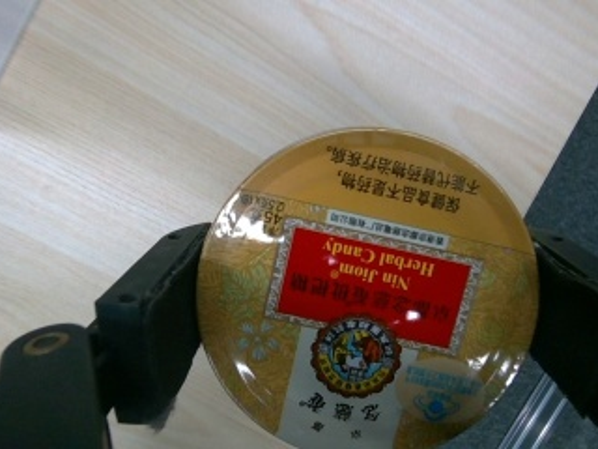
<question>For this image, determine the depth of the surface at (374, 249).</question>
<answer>It's about 6.9 cm away.</answer>
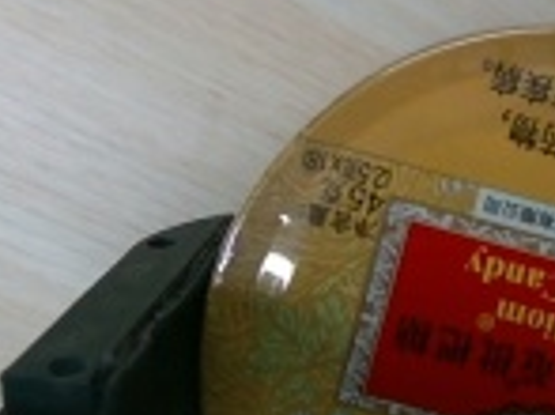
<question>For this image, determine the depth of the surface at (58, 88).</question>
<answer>It's about 12.4 cm away.</answer>
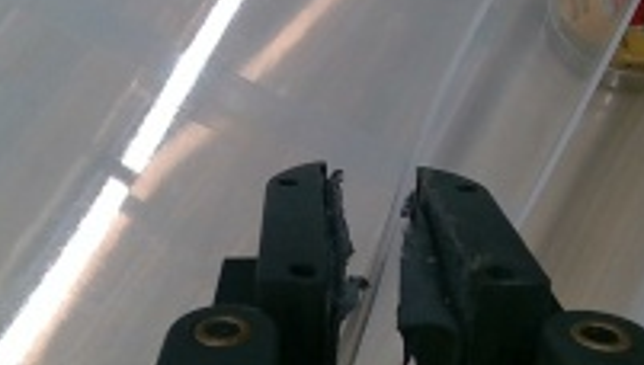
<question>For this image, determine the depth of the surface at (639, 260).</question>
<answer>It's about 26.6 cm away.</answer>
